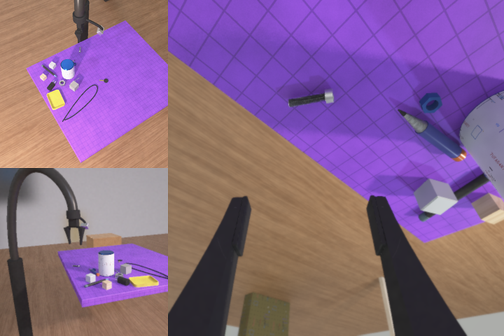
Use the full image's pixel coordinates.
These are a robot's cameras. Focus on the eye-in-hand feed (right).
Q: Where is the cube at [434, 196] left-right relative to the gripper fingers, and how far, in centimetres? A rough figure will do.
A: right: 15 cm
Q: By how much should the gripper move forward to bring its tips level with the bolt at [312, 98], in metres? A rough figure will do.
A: 0.12 m
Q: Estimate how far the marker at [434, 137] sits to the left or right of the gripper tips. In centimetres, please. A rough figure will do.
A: right: 13 cm
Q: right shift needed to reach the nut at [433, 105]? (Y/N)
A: Y
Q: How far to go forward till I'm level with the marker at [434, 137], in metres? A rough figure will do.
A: 0.11 m
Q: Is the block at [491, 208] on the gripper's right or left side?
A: right
